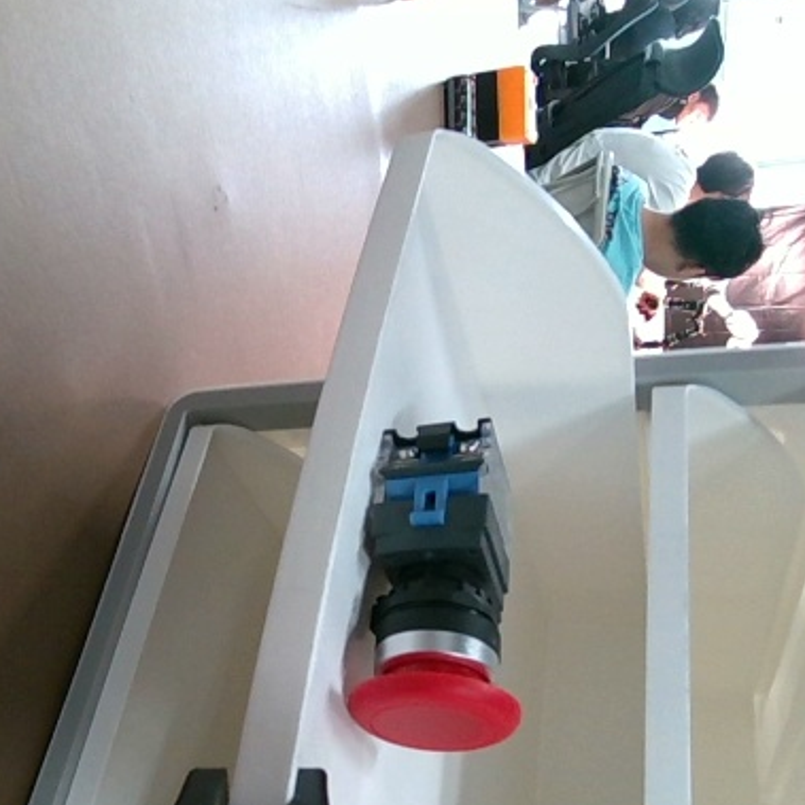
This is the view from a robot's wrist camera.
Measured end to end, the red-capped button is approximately 3.6cm.
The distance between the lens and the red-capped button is 17.3cm.
